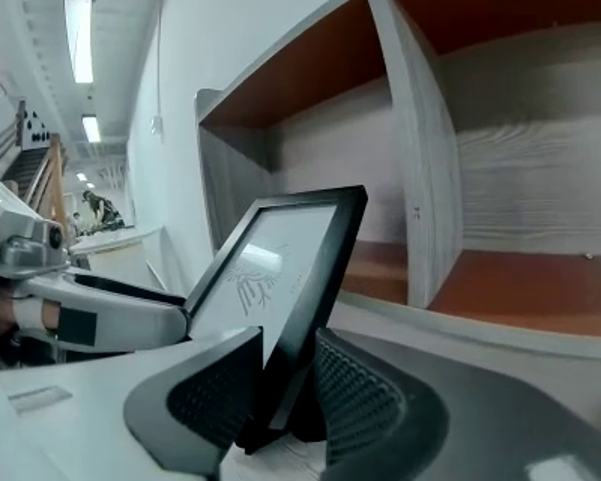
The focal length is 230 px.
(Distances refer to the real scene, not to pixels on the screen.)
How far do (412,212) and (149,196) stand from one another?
2138mm

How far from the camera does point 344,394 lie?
78 mm

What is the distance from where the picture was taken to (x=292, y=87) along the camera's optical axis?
9.35 inches

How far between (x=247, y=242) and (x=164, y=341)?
8.2cm

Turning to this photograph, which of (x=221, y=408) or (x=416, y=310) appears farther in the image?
(x=416, y=310)

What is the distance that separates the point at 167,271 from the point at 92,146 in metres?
4.323

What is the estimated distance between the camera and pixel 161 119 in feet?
3.401

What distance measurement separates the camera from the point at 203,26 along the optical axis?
1.644 ft

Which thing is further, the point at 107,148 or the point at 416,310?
the point at 107,148

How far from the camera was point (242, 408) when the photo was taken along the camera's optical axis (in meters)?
0.088

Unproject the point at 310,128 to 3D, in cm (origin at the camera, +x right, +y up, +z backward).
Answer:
(1.6, 16.8, -31.6)

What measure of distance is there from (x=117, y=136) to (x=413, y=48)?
5.401 m

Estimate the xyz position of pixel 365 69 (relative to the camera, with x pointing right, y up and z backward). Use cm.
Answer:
(7.4, 18.5, -20.4)

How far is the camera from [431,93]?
0.129 meters

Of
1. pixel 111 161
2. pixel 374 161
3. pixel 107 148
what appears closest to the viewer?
pixel 374 161

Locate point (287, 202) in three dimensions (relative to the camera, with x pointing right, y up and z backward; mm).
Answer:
(-9, 26, -153)

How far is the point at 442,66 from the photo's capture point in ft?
0.549

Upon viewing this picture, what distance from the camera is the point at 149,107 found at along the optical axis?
1299 mm

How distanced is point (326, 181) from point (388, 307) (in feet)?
0.723

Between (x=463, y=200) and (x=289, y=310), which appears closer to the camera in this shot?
(x=289, y=310)

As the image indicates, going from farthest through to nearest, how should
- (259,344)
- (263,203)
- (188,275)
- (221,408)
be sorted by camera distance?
1. (188,275)
2. (263,203)
3. (259,344)
4. (221,408)

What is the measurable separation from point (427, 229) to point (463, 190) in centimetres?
12.7

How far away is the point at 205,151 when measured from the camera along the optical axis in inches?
12.60
